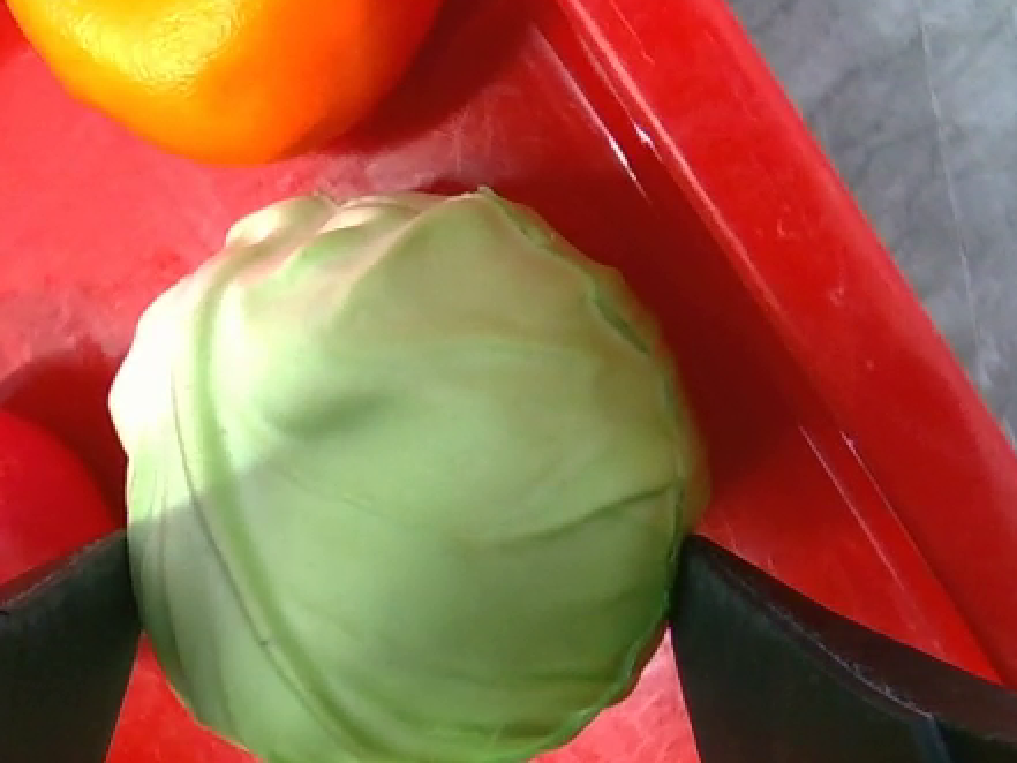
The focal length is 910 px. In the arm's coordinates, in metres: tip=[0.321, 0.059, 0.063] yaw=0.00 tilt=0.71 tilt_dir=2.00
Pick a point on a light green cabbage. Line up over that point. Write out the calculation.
Light green cabbage: pixel (418, 485)
Spot straight below the gripper: (400, 557)
Error right in the picture ≈ 0.011 m
Error up in the picture ≈ 0.019 m
Picture right, in the arm's axes = (cos(yaw), sin(yaw)) = (cos(0.00), sin(0.00)) = (1.000, 0.000)
Picture up, in the arm's axes = (-sin(yaw), cos(yaw)) = (0.000, 1.000)
Move = error right * picture right + error up * picture up = 0.011 * (1.000, 0.000) + 0.019 * (0.000, 1.000) = (0.011, 0.019) m
Target = tip + move = (0.321, 0.059) + (0.011, 0.019) = (0.332, 0.078) m
Length of the move = sqrt(0.011^2 + 0.019^2) = 0.022 m
Lined up before the move (within 0.02 m)? 0.022 >= 0.02, so no
